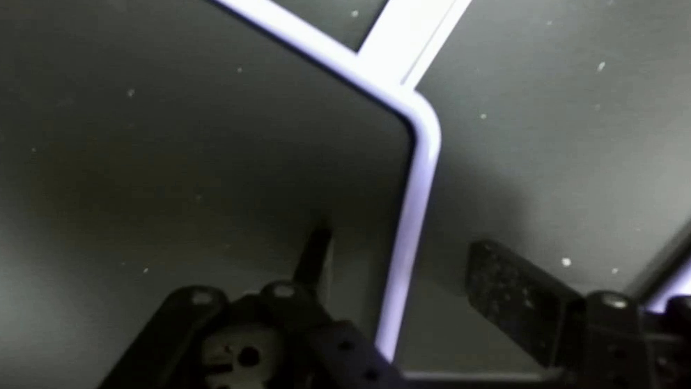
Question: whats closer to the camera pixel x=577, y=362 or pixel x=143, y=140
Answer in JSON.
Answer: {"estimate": "pixel x=577, y=362"}

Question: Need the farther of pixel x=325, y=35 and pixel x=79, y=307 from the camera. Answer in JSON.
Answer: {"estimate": "pixel x=79, y=307"}

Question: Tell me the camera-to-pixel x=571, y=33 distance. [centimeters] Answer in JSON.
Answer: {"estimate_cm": 14.3}

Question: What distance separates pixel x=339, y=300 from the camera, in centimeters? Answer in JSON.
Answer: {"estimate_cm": 16.9}

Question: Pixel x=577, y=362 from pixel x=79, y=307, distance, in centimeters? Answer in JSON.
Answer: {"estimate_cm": 15.5}

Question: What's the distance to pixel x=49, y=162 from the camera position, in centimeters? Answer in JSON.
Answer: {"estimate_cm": 15.5}

